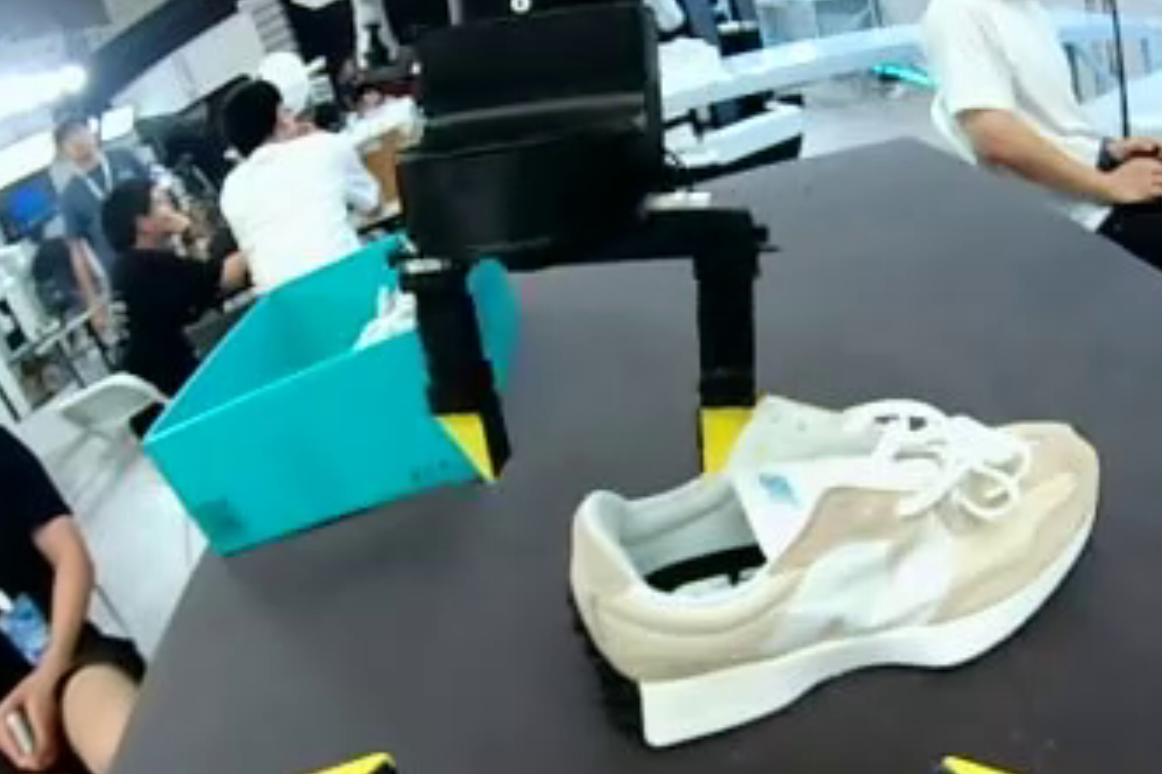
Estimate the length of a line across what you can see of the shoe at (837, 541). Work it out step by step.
Physical size ~ 13.0 cm
Edges: (799, 403), (872, 662)
Size in the image = sqrt((872 - 799)**2 + (662 - 403)**2) = 269 px
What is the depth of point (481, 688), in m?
0.42
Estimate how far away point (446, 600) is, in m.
0.49
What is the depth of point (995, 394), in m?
0.50
